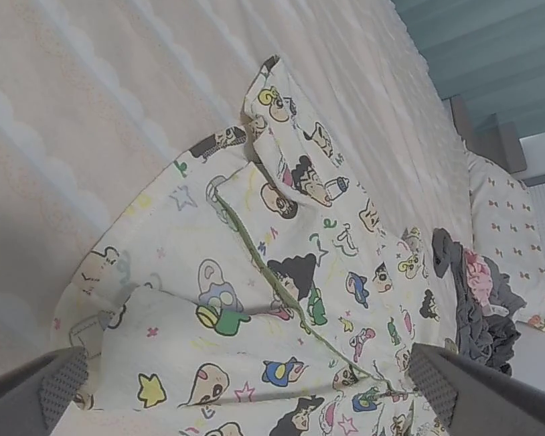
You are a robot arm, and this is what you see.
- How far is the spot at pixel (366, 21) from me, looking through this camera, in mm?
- Approx. 694 millimeters.
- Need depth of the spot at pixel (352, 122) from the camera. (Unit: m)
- Approx. 0.51 meters.
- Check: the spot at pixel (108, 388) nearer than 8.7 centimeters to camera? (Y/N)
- N.
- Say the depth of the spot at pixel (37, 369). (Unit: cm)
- Approx. 7 centimeters.
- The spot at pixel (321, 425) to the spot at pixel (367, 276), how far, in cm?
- Approx. 19 centimeters.
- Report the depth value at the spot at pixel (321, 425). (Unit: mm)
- Approx. 329 millimeters.
